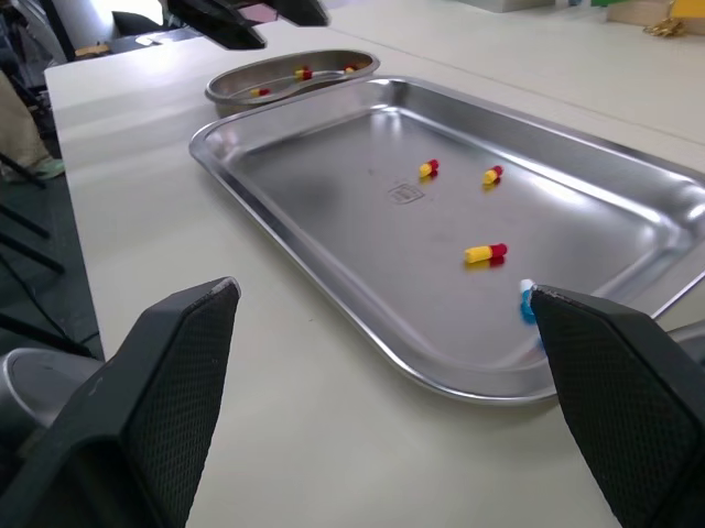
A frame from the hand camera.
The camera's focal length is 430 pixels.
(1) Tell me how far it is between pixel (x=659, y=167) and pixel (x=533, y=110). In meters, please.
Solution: 0.169
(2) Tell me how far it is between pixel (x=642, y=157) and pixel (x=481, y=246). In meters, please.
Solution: 0.114
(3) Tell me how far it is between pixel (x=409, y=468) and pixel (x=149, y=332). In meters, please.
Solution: 0.113
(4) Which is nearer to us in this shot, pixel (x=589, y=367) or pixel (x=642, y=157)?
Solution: pixel (x=589, y=367)
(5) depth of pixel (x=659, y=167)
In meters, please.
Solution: 0.236
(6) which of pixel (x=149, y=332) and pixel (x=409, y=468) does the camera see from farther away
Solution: pixel (x=409, y=468)
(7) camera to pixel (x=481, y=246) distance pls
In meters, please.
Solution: 0.224
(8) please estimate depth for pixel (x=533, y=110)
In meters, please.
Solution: 0.382
